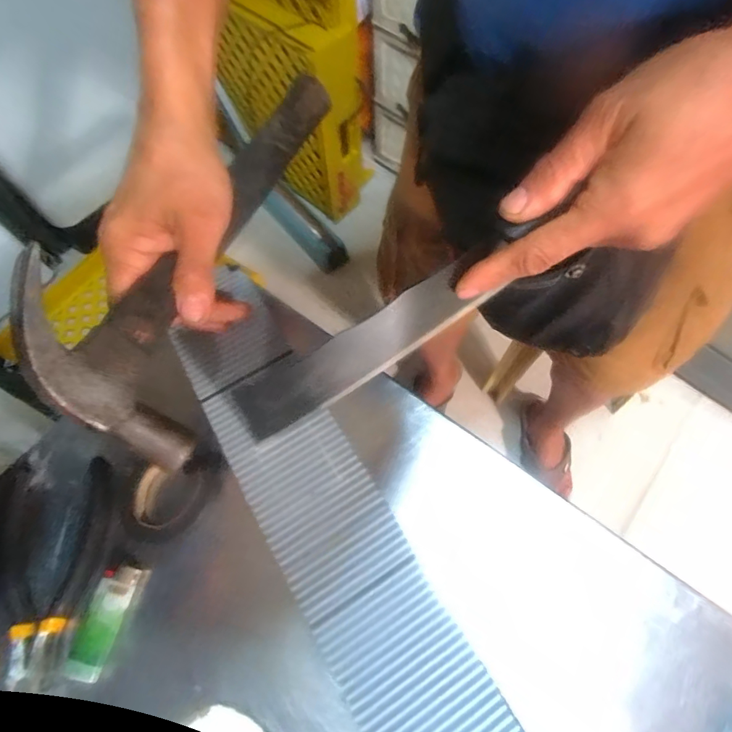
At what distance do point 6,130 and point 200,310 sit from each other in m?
1.118

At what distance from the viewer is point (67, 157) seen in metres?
1.117

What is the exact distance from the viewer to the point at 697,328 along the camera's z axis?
538mm

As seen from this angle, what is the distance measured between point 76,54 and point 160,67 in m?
1.118

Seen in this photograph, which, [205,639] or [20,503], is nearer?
[205,639]

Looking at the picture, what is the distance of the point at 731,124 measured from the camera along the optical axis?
18.4 centimetres

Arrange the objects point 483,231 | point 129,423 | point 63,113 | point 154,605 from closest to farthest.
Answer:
1. point 129,423
2. point 154,605
3. point 483,231
4. point 63,113

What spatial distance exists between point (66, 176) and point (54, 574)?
118.6 cm

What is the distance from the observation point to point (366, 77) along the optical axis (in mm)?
1181

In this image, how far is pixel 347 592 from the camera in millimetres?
255

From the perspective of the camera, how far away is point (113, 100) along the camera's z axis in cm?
116.2

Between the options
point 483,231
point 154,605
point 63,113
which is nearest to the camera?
point 154,605

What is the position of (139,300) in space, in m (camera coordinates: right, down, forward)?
(-0.128, -0.037, 0.253)

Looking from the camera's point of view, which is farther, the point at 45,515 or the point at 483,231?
the point at 483,231

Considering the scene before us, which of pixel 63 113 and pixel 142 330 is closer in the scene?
pixel 142 330

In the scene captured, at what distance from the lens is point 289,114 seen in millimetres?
359

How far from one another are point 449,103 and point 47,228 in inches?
50.21

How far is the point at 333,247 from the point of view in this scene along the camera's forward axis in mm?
1277

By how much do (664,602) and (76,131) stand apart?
1429 millimetres

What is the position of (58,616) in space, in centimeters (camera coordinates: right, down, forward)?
(-17.7, 14.4, 25.8)

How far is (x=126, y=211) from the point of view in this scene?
0.819ft

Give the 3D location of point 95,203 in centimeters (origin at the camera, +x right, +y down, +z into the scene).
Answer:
(-73.1, -43.9, 121.1)

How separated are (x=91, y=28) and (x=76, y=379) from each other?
1.260m
